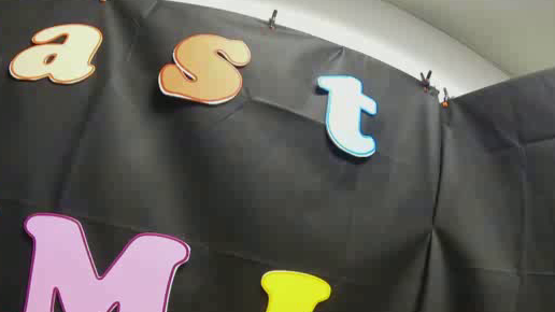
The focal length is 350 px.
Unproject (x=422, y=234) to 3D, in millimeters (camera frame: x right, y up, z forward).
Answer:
(439, -239, 947)

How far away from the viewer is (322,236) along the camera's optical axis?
81.0 centimetres

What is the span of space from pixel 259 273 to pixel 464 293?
58.7 centimetres

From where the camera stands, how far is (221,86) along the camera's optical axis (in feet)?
2.814

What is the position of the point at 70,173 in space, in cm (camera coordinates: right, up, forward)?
(-44.4, -1.7, 65.4)

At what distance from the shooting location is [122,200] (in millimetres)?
681

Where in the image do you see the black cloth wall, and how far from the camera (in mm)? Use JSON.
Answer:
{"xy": [523, 285], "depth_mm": 676}

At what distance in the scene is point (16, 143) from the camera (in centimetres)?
61.6

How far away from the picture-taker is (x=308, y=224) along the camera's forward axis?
0.808 metres

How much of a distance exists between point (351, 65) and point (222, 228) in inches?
29.34

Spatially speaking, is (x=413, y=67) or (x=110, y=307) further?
(x=413, y=67)

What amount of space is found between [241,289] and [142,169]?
1.244ft

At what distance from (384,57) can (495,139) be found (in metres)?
0.541

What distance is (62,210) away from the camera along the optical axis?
61.6 centimetres

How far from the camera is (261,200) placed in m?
0.782

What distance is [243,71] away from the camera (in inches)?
36.03

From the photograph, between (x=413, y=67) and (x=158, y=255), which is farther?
(x=413, y=67)

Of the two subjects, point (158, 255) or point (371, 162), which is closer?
point (158, 255)
